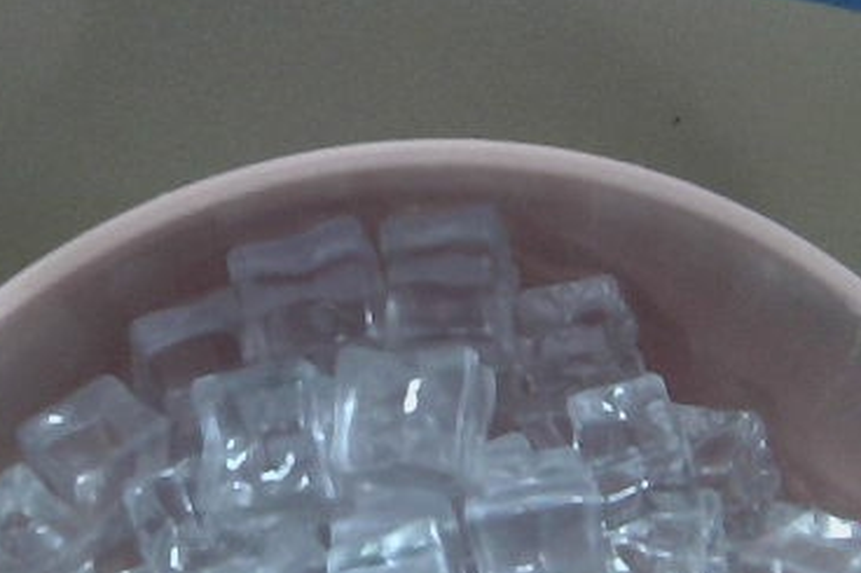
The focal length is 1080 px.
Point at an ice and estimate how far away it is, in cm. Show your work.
Position in the image: (310, 286)
Edge pixels: (243, 308), (381, 284)
Span in pixels = √((381 - 243)² + (308 - 284)²) = 140 px
Physical span ≈ 2.5 cm
Depth = focal length · physical span / span in pixels = 1080 · 2.5 / 140 = 19.3 cm
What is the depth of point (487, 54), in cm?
24.7
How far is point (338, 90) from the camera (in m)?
0.245
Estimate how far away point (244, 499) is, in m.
0.184
